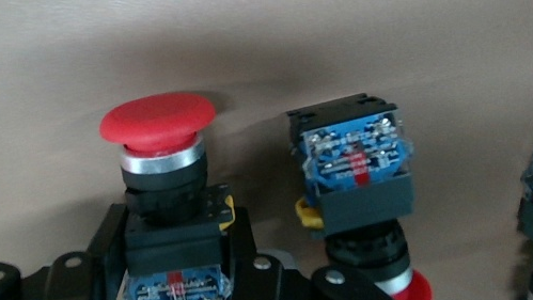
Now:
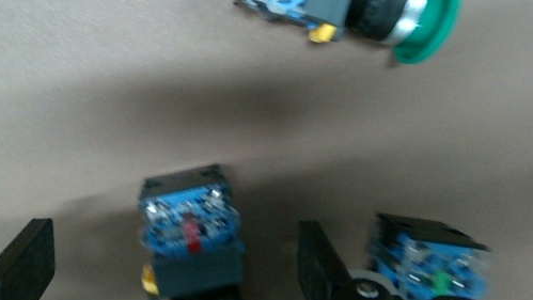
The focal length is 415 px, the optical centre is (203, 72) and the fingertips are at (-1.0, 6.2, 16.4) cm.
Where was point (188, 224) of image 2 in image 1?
[356, 154]
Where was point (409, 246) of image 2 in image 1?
out of view
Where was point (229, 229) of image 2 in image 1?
[400, 157]
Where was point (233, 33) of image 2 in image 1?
out of view
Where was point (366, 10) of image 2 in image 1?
out of view
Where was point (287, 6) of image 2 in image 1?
out of view
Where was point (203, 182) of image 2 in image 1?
[368, 108]
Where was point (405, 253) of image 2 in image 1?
out of view
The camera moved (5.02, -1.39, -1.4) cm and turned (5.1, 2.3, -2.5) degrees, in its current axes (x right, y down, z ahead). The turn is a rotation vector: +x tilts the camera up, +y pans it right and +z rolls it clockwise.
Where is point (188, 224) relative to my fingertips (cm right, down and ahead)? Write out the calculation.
Match in image 1: (356, 154)
Lens distortion: small
Without the rotation = (356, 154) rotated by (-5.1, -2.3, 2.5) degrees = (336, 198)
Shift in x = 336 - 188 = 148 px
Pixels from centre = 336 - 203 = 133 px
Depth = (focal length × move right - pixels from centre × move ahead) / shift = (415 × 5.02 - 133 × (-1.4)) / 148 = (2083.3 - (-186.2)) / 148 = 2269.5 / 148 = 15.3 cm
Right of the camera = (x - centre x) × depth / focal length = (188 - 203) × 15.3 / 415 = -0.6 cm
Down from the camera = (y - centre y) × depth / focal length = (224 - 72) × 15.3 / 415 = 5.6 cm
Offset = (right, down, depth) - fingertips = (-0.6, 5.6, 15.3) - (-1.0, 6.2, 16.4) = (0.4, -0.6, -1.1) cm
Would the fingertips close on that exact spot? yes
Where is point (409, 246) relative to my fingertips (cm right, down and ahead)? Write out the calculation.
Match in image 1: out of view, so can't triangulate
Depth by eye ≈ 16.5 cm
Right of the camera = (x - centre x) × depth / focal length = (409 - 203) × 16.5 / 415 = 8.2 cm
Down from the camera = (y - centre y) × depth / focal length = (246 - 72) × 16.5 / 415 = 6.9 cm
Offset = (right, down, depth) - fingertips = (8.2, 6.9, 16.5) - (-1.0, 6.2, 16.4) = (9.2, 0.7, 0.1) cm
Would the fingertips close on that exact spot? no
